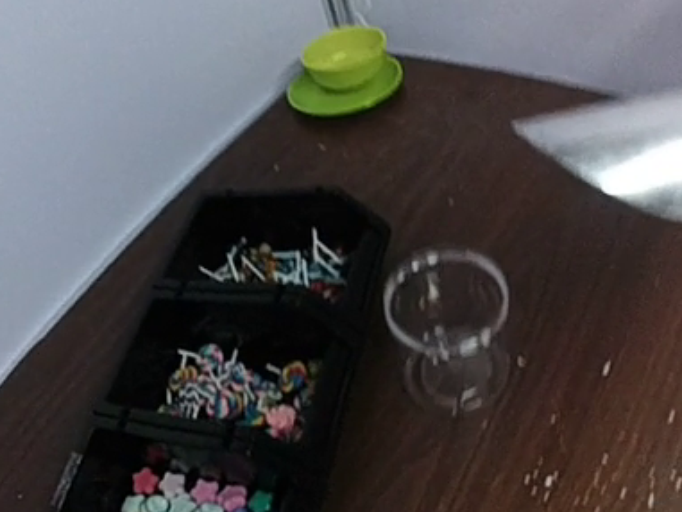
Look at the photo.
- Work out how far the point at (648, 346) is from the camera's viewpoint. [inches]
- Along the camera's viewing axis, the point at (648, 346) is 17.0in out.
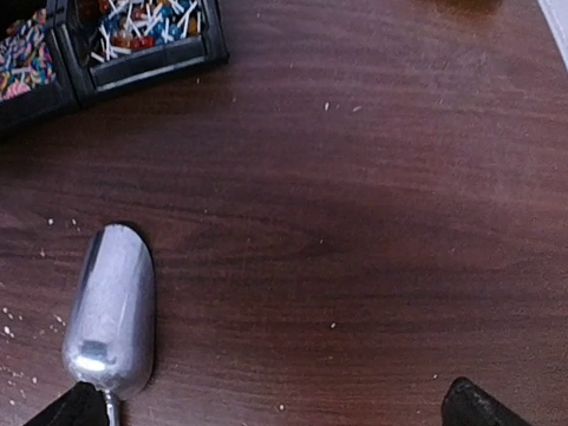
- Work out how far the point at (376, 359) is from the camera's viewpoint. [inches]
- Along the camera's viewing axis, the point at (376, 359) is 9.3in out.
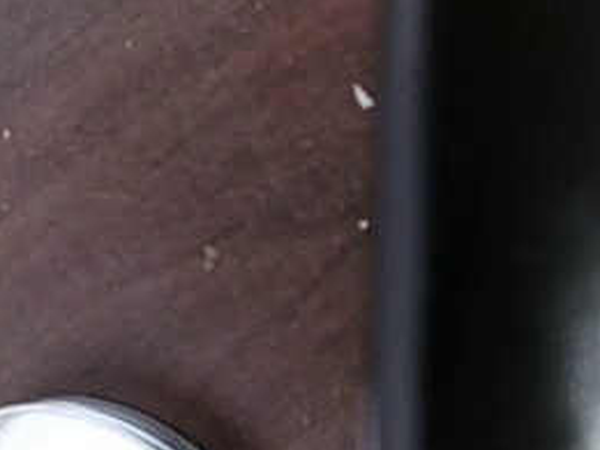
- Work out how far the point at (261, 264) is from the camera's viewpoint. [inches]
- Along the camera's viewing axis, the point at (261, 264) is 5.5in out.
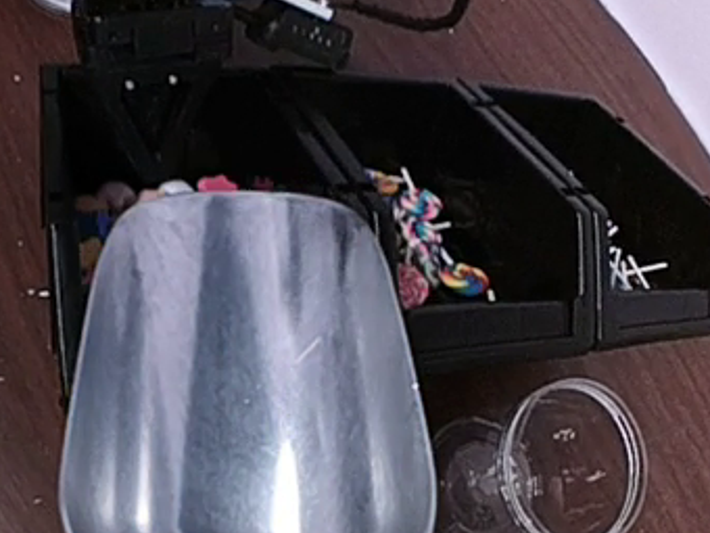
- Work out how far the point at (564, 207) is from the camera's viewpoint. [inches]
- Along the camera's viewing axis, the point at (564, 207) is 13.4in out.
